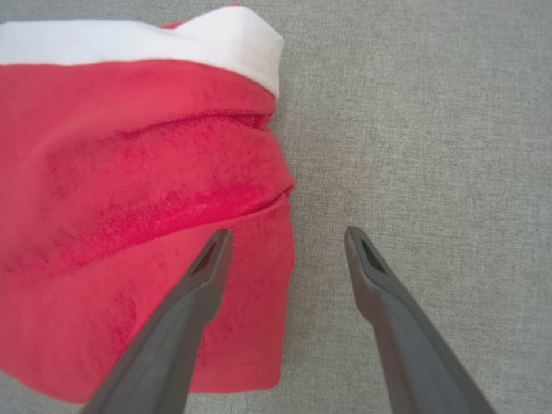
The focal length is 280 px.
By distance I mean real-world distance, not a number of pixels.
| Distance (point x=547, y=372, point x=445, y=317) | 5.8 cm |
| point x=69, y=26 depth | 12.5 cm |
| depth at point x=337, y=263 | 14.1 cm |
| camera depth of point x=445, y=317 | 12.9 cm |
